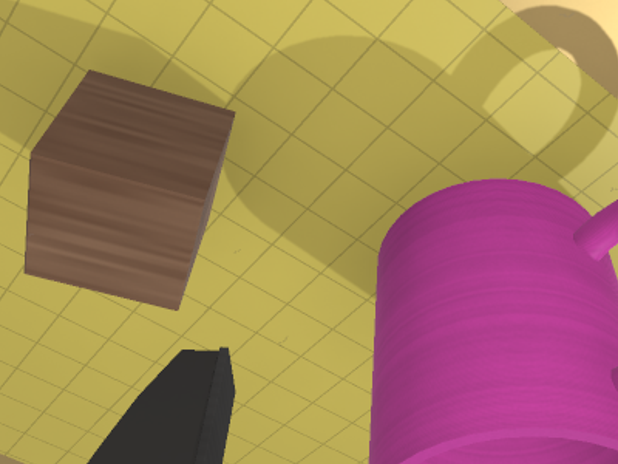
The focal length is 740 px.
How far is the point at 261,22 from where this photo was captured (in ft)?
0.612

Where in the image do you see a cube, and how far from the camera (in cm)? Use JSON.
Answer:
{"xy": [124, 189], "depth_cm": 17.5}

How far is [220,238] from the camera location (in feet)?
0.781

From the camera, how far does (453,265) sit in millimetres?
190

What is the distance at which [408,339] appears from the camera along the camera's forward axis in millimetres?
184

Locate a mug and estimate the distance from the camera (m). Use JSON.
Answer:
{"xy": [522, 362], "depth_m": 0.161}
